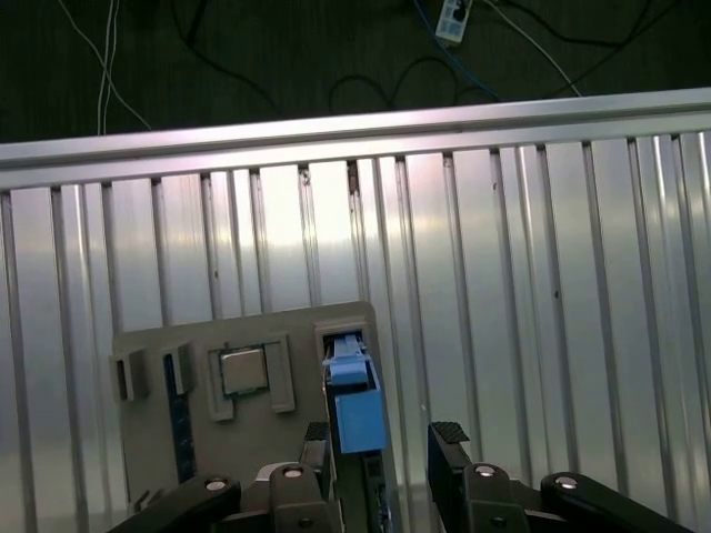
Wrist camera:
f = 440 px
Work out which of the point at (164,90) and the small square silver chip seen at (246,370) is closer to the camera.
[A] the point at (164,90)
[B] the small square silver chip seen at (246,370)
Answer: B
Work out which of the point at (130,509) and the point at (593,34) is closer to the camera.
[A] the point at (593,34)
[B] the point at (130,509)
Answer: B
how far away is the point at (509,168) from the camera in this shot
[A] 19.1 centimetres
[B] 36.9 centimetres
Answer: B
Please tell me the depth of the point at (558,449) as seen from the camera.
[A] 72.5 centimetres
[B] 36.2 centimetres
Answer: B
